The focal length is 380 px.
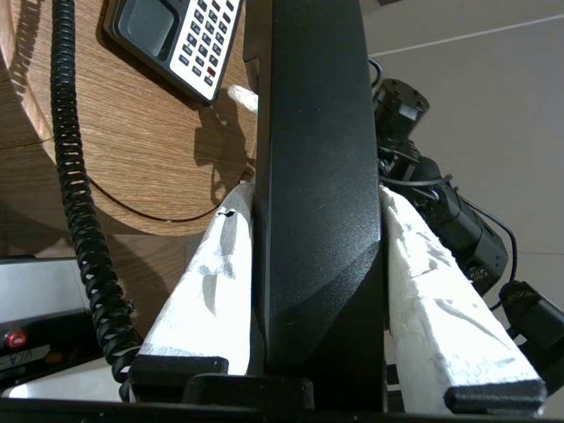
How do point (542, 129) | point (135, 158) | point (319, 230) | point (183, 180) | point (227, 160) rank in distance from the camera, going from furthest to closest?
point (542, 129) > point (227, 160) > point (183, 180) > point (135, 158) > point (319, 230)

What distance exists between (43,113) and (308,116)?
310 millimetres

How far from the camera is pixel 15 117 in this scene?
0.320m

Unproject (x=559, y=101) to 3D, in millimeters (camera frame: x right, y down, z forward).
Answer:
(615, -244, 844)

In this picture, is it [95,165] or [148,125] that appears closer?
[95,165]

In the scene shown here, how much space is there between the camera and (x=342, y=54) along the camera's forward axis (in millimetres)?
121

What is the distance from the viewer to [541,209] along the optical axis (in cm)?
85.3

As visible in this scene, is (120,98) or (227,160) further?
(227,160)

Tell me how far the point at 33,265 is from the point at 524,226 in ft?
3.282

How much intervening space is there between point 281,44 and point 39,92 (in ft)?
0.977

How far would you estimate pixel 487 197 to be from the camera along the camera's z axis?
90.8 cm

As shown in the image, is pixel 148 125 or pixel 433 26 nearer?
pixel 148 125

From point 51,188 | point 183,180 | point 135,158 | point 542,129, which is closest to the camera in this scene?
point 51,188

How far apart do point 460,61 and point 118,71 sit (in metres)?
0.852

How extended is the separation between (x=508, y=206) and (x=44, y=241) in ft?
3.659

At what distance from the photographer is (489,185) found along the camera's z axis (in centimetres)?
90.6

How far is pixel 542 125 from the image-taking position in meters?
0.857

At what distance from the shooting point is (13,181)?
0.381 metres

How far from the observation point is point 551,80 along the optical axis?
852 millimetres

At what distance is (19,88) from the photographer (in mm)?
307

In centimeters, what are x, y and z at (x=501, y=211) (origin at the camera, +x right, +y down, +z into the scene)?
(51.5, 0.1, 89.4)

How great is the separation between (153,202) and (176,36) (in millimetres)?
186

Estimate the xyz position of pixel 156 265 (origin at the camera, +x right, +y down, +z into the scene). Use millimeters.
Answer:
(-405, 174, 1234)
